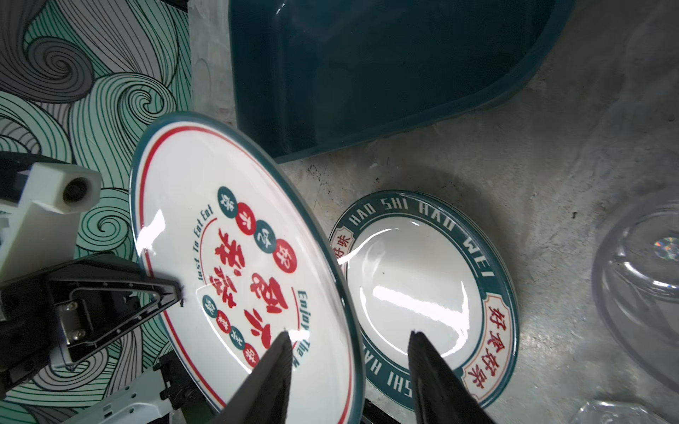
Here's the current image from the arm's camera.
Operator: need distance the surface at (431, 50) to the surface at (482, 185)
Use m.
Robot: Best guess: 0.128m.
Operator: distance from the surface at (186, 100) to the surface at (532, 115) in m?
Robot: Roughly 0.800m in a straight line.
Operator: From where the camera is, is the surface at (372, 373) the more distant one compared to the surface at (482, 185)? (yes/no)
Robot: Yes.
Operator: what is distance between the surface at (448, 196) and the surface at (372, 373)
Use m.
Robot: I get 0.199m.
